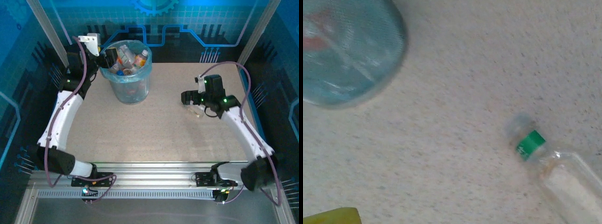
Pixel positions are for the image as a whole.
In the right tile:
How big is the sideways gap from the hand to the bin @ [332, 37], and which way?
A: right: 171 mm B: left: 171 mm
B
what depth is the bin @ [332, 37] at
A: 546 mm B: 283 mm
B
